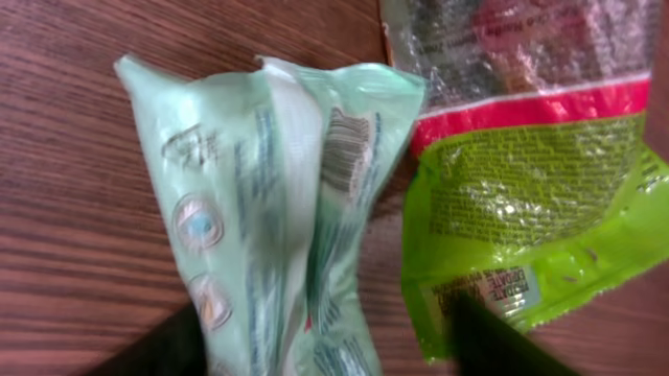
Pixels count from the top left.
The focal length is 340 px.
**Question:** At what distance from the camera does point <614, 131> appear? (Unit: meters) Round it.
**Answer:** 0.10 m.

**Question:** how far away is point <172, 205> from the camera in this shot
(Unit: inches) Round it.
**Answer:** About 3 in from the camera.

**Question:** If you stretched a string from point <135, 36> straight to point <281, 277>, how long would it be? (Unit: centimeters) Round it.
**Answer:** Approximately 8 cm.

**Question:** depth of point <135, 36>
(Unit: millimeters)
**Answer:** Roughly 94 mm from the viewpoint.

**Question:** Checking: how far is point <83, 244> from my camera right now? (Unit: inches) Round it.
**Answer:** Around 4 in.

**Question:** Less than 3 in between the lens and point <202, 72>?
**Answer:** no

